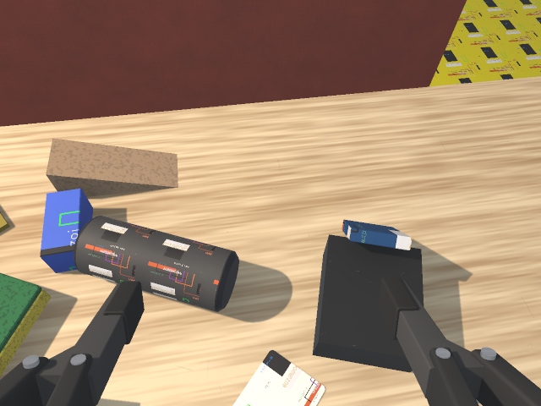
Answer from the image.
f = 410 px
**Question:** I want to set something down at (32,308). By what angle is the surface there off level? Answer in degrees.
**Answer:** approx. 89°

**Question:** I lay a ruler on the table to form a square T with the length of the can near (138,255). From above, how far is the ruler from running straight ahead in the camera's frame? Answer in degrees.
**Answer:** approx. 16°

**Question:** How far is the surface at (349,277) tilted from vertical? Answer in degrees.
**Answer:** approx. 90°

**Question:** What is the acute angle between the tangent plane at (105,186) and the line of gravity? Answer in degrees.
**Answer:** approx. 0°

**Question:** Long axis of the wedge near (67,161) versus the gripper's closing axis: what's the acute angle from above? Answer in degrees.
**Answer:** approx. 7°

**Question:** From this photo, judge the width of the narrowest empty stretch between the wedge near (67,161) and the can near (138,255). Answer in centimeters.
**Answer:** approx. 5.0 cm

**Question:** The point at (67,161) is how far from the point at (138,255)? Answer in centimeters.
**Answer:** approx. 14.4 cm

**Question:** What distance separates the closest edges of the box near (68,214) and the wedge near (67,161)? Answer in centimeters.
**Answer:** approx. 1.5 cm

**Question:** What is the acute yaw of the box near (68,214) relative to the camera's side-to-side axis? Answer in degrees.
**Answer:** approx. 78°

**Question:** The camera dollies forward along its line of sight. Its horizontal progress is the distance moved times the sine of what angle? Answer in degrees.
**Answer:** approx. 34°

